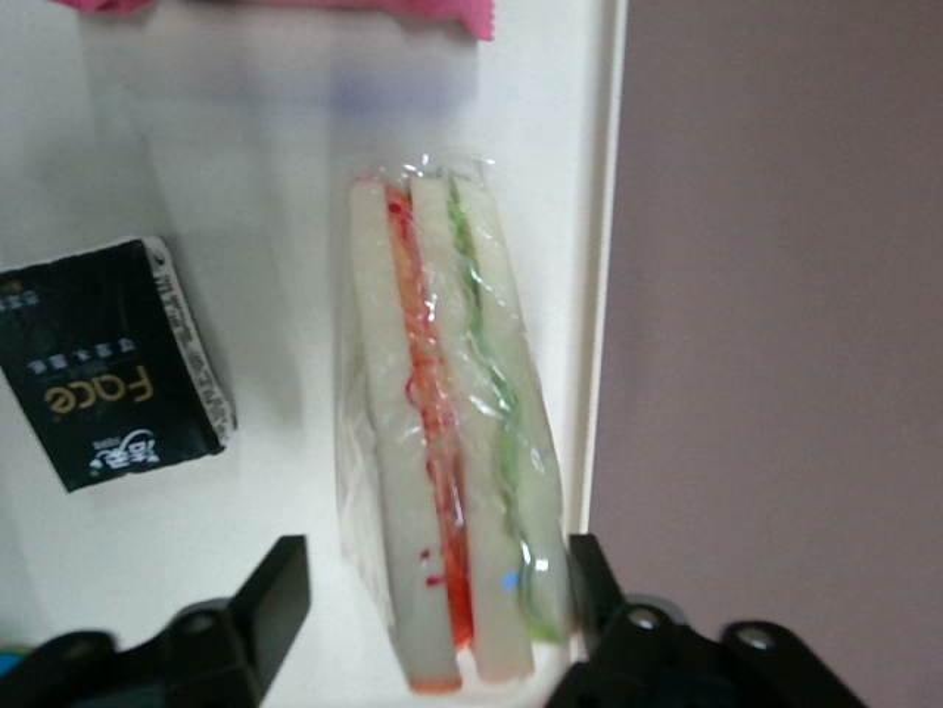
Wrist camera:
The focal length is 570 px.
* **tool tip to the tray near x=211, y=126 along axis (centimeters):** 4.6
* **the black packet horizontal side vs hand:** left
* **shift to point the jaws at the tray (centimeters):** left by 7.8 / up by 12.3
* **remaining stroke from the fingertips to the black packet (centimeters):** 2.2
